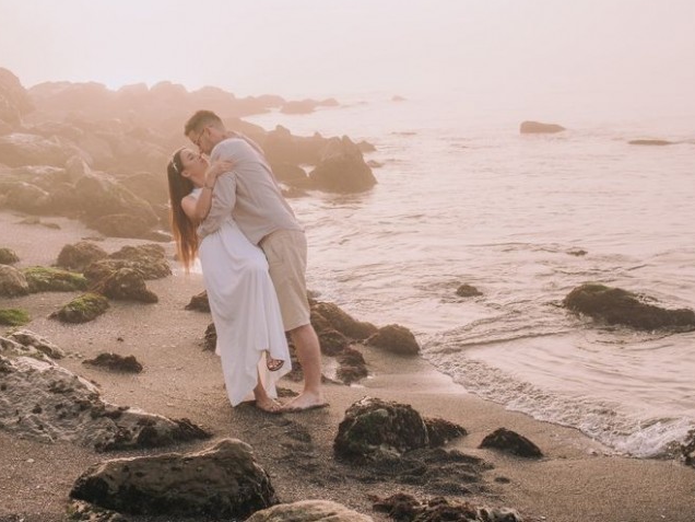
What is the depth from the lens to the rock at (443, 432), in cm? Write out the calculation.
Opposite edges: (426, 432), (467, 432)
Actual size parallel to the image plane ≈ 31.1 cm
Size in pixels = 467 − 426 = 41 px
Focal length ≈ 880 px
Depth = focal length × actual size / size in pixels = 880 × 31.1 / 41 = 667.5 cm
